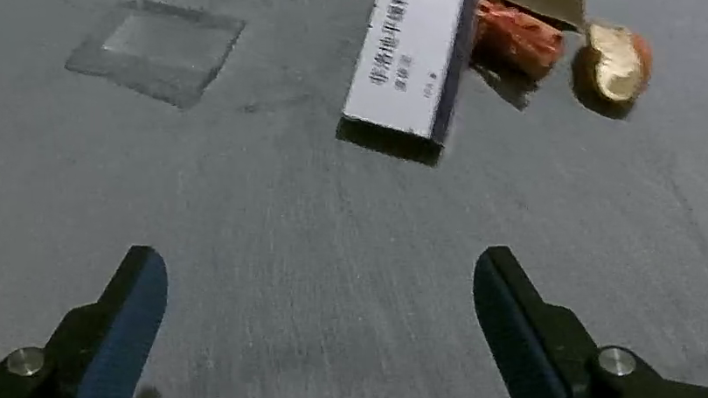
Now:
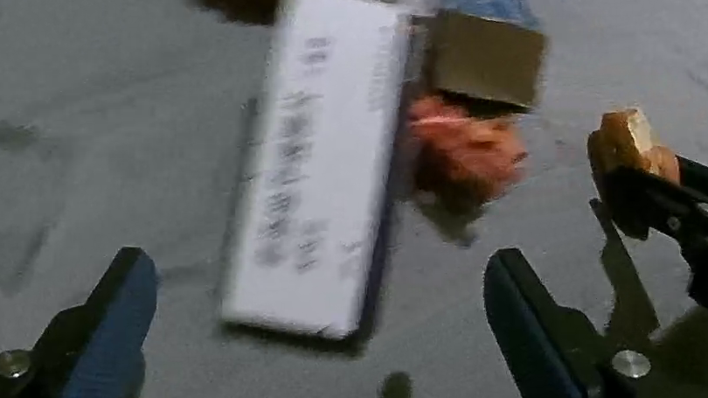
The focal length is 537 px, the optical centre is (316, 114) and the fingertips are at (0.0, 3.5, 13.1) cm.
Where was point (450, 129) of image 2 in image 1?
[509, 18]
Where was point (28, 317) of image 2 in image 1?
[199, 123]
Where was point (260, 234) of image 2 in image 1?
[371, 62]
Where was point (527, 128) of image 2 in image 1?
[575, 40]
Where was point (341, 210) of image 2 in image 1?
[427, 53]
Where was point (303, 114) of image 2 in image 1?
out of view
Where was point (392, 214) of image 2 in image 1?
[462, 59]
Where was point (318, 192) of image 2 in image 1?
[411, 39]
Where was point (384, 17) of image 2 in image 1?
out of view
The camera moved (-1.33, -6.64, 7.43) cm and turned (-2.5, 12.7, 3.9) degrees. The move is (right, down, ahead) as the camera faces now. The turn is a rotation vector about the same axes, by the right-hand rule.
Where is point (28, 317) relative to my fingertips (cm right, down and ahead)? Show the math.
Match in image 1: (199, 123)
Lens distortion: too large to triangulate
Estimated depth ≈ 14.6 cm
Right of the camera ≈ -9.3 cm
Down from the camera ≈ 6.5 cm
From the fingertips = (right, down, depth) − fingertips = (-9.3, 6.5, 14.6) − (0.0, 3.5, 13.1) = (-9.3, 3.0, 1.5) cm
Is that point where the fingertips would close? no
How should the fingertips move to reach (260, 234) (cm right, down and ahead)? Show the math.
Match in image 1: (371, 62)
Lens distortion: small
Without the rotation = (371, 62) rotated by (2.5, -12.7, -3.9) degrees = (247, 38)
Disparity in y = 38 − 234 = -196 px
Pixels from centre = 38 − 114 = -76 px
Depth = (focal length × move down − pixels from centre × move ahead) / disparity = (537 × (-6.64) − (-76) × 7.43) / (-196) = (-3565.68 − (-564.68)) / (-196) = -3001 / (-196) = 15.3 cm
Right of the camera = (x − centre x) × depth / focal length = (260 − 316) × 15.3 / 537 = -1.6 cm
Down from the camera = (y − centre y) × depth / focal length = (234 − 114) × 15.3 / 537 = 3.4 cm
From the fingertips = (right, down, depth) − fingertips = (-1.6, 3.4, 15.3) − (0.0, 3.5, 13.1) = (-1.6, -0.1, 2.2) cm
Is that point where the fingertips would close? no
